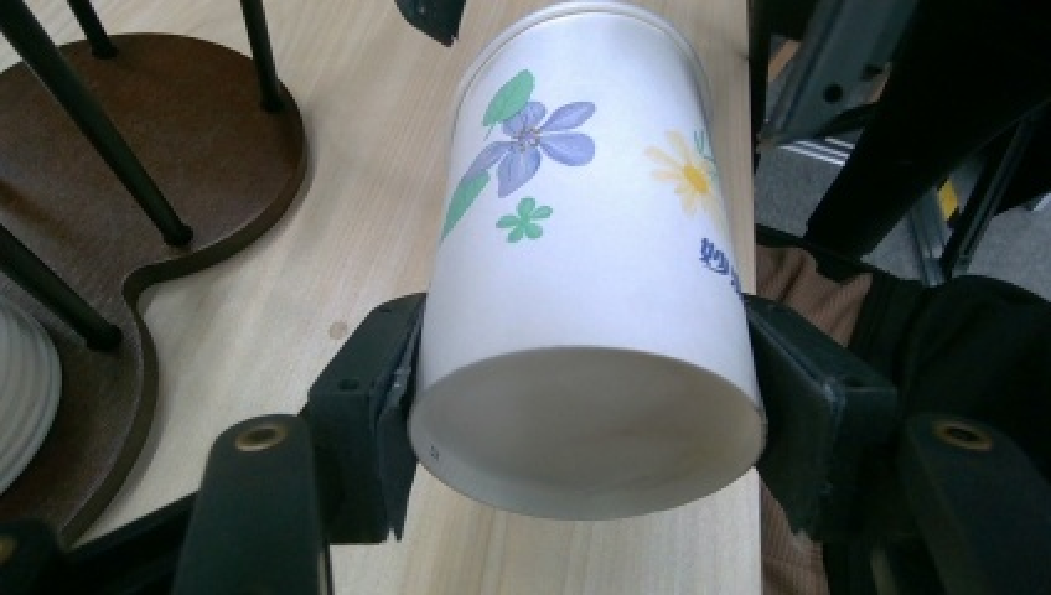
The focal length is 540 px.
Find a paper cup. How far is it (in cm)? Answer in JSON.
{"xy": [586, 417], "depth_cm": 7.0}
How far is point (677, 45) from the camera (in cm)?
9.8
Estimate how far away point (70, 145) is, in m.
0.179
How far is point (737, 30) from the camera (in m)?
0.306
